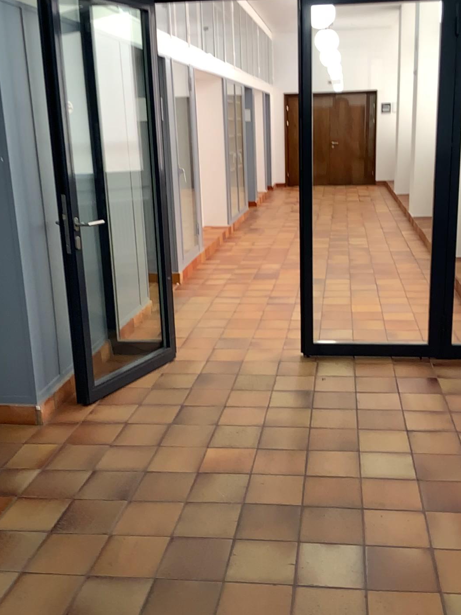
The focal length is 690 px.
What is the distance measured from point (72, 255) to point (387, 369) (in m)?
1.99

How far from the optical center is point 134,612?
229 centimetres

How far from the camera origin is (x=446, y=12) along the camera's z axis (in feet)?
13.4

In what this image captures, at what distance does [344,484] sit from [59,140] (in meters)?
2.26

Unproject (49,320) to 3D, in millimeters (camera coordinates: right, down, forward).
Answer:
(-991, 72, 3857)

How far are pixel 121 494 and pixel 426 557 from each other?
128cm

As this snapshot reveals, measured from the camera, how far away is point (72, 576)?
248 centimetres

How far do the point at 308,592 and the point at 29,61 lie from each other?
9.27ft

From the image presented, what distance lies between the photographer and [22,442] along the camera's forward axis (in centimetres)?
353

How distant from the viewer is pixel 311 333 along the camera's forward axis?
4761 millimetres

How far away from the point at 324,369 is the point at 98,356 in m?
1.43

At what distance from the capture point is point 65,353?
400 cm

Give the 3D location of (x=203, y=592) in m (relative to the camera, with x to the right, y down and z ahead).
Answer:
(-0.09, 0.96, 2.36)

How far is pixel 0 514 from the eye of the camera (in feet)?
9.49

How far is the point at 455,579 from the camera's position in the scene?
92.8 inches

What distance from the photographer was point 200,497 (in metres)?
2.94

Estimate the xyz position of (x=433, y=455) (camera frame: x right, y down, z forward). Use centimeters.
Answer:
(94, 69, 320)
